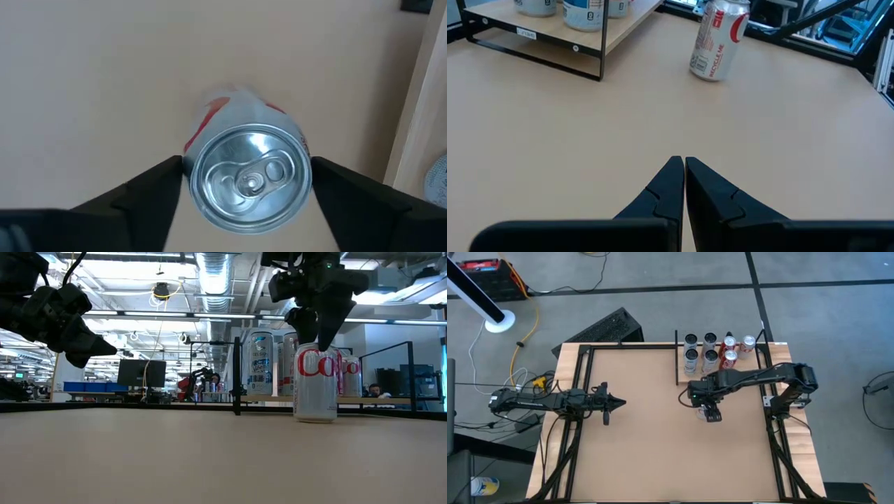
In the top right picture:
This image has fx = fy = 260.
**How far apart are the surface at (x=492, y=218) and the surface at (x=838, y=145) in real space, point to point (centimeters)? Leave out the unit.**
42.4

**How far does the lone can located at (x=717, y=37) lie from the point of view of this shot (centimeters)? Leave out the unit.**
39.5

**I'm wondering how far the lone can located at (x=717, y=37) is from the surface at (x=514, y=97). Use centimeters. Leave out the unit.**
29.4

